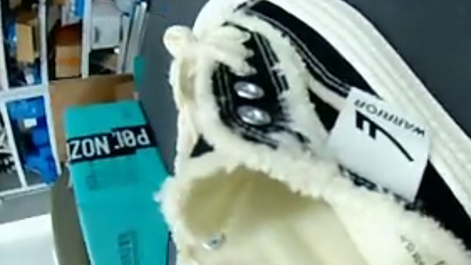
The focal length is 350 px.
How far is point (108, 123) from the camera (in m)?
0.530
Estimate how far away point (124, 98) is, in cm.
195.3
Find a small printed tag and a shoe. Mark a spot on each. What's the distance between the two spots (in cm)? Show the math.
Small printed tag: at (376, 141), depth ≈ 11.5 cm
Shoe: at (324, 183), depth ≈ 9.9 cm
Offset in the image plane ≈ 2.3 cm
Depth offset = 11.5 − 9.9 = 1.6 cm
Straight-line distance = √(offset in the image plane² + depth offset²) = √(2.3² + 1.6²) = 2.8 cm
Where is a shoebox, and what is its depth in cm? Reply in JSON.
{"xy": [116, 163], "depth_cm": 47.8}
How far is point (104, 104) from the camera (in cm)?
56.2
